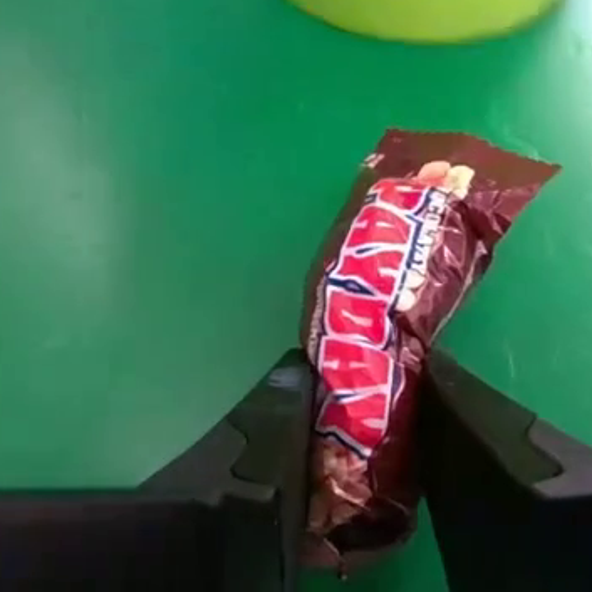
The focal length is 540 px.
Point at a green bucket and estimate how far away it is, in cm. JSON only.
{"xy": [399, 14], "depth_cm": 15.6}
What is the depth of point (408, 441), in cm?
9.1
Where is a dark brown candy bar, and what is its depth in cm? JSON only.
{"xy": [445, 188], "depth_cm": 10.3}
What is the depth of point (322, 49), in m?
0.168
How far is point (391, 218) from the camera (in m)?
0.100
